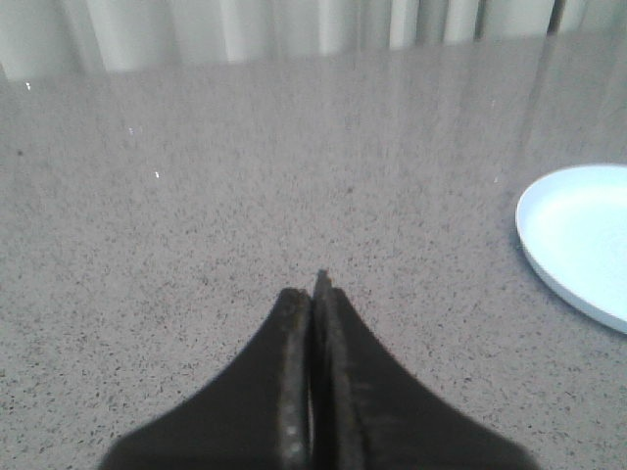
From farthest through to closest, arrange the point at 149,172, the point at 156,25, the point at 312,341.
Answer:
the point at 156,25 → the point at 149,172 → the point at 312,341

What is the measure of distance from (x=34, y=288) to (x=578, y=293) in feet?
1.24

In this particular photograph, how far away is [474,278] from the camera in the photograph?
0.34 m

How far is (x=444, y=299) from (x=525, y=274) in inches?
2.59

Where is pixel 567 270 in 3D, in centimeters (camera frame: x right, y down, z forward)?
(18.0, 4.1, 34.3)

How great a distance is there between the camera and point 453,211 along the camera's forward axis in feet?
1.34

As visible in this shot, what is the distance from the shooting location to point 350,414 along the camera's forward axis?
0.229 ft

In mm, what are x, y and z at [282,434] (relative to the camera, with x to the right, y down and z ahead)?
(-4, 28, 61)

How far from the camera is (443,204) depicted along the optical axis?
0.42 meters

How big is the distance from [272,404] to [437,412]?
23 mm

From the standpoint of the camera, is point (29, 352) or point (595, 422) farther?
point (29, 352)

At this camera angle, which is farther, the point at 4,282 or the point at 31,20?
the point at 31,20

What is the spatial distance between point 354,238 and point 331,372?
0.988 feet

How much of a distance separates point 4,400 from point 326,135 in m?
0.36

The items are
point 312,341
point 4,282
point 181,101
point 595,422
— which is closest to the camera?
point 312,341

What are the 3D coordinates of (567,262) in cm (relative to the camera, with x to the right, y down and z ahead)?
(18.3, 3.6, 35.0)

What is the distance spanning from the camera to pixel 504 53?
2.221 feet

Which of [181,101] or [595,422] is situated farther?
[181,101]

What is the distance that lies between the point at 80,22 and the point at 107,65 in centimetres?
6.2

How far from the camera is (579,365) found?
0.29m

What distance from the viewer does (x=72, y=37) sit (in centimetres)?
67.3

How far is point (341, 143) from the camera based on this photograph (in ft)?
1.66

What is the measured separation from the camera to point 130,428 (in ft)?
0.88
